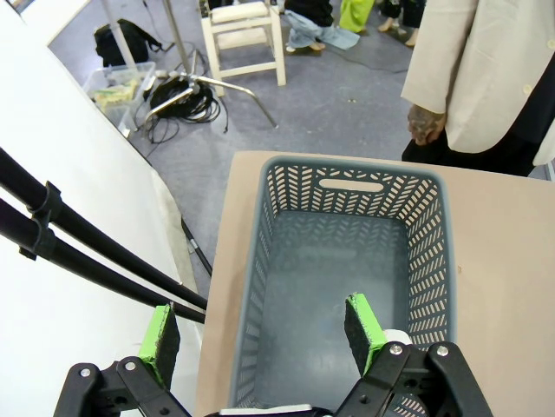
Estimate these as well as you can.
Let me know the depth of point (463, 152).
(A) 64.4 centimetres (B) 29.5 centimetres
A
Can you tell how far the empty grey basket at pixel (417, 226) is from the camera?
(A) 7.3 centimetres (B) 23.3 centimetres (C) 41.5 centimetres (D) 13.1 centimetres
C
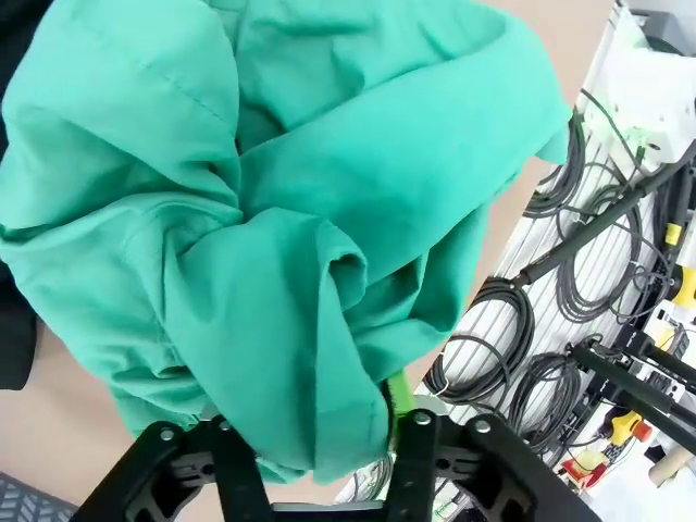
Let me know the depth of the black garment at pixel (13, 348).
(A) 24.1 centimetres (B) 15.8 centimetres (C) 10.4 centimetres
B
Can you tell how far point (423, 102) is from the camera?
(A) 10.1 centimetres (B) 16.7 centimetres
A
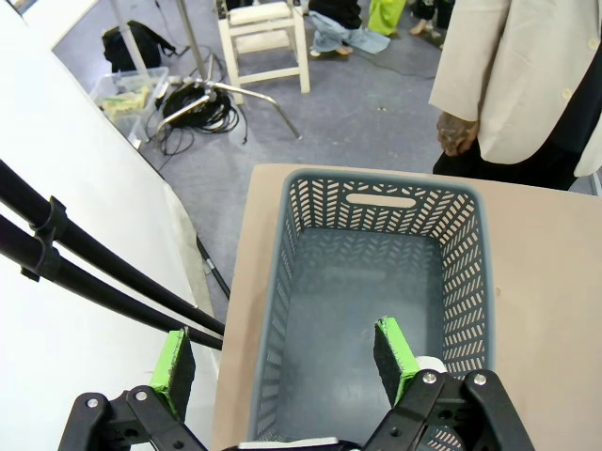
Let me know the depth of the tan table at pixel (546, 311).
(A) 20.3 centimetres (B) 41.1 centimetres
B
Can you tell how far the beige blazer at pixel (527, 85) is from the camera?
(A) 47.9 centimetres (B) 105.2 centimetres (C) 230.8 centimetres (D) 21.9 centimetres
A
